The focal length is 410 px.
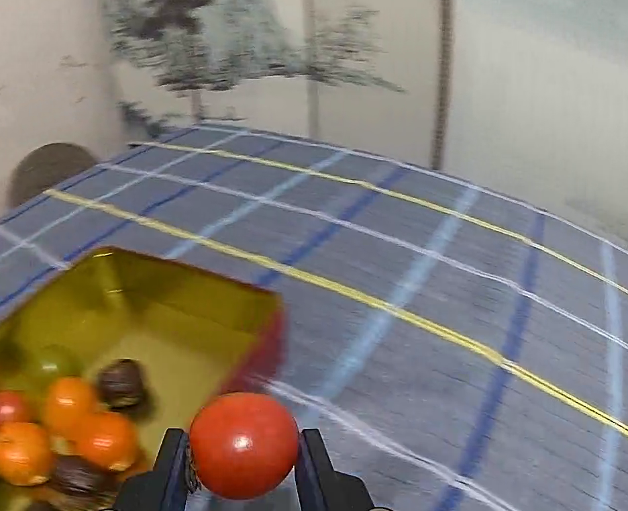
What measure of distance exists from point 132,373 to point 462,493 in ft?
0.698

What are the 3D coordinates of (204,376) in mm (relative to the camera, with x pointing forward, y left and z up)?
(259, 73, -80)

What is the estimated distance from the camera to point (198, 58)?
1343mm

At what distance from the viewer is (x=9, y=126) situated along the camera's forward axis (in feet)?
4.238

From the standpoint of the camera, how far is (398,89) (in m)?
0.928

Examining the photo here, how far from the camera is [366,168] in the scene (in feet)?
1.913

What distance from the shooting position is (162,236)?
413 mm

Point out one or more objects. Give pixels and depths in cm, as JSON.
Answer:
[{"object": "round red fruit", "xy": [244, 444], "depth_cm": 9.3}, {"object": "desk", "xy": [479, 391], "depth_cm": 25.7}]

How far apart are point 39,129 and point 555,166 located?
1.796 metres

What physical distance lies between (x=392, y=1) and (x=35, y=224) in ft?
2.831

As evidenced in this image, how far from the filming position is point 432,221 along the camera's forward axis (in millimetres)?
457

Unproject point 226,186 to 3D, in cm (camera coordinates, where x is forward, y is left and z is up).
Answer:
(51.9, 11.0, 9.1)

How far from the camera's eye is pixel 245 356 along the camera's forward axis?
0.691ft

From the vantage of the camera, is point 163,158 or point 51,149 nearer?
point 163,158

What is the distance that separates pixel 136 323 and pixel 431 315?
9.24 inches

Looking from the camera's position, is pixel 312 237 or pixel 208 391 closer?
pixel 208 391

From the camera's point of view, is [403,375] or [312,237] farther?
[312,237]

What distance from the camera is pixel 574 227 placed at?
0.487 meters
